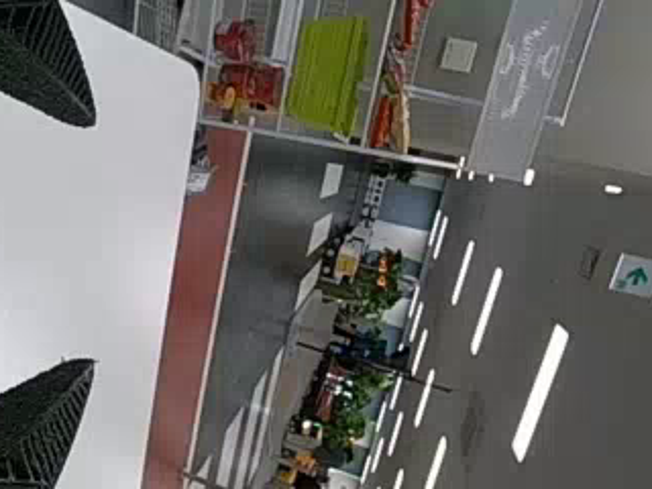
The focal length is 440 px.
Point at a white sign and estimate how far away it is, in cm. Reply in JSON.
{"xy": [636, 278], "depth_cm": 260.5}
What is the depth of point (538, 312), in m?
4.41
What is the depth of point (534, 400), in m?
3.88
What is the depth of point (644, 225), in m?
2.98
